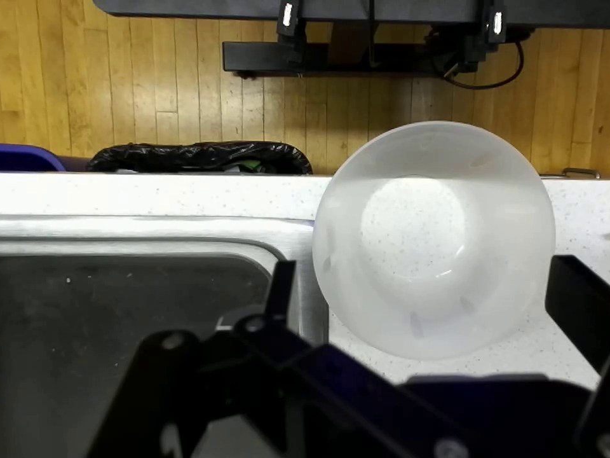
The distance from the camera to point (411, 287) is 46.5 centimeters.
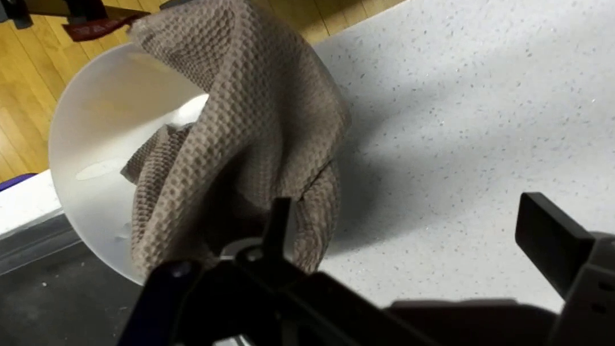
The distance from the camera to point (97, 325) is 65.5 centimeters.
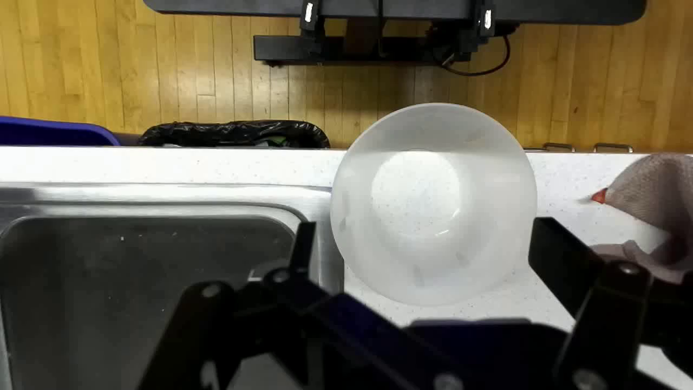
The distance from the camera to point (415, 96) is 131.7 centimeters.
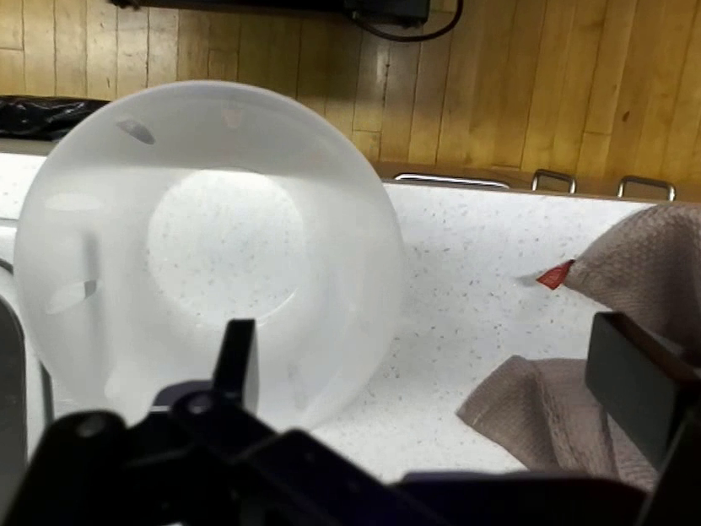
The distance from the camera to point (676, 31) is 129.1 centimeters.
